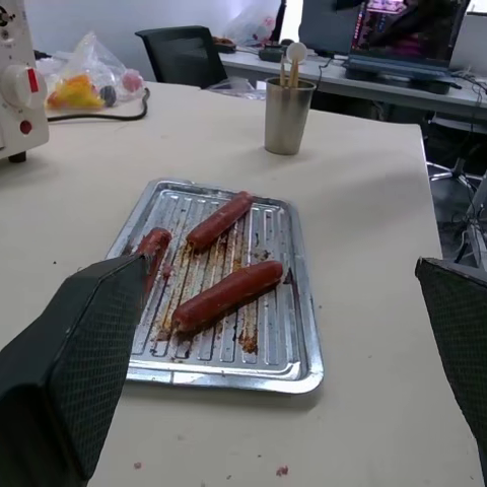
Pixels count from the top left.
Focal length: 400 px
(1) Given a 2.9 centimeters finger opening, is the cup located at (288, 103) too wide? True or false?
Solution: True
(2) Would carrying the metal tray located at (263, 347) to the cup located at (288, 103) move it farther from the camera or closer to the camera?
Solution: farther
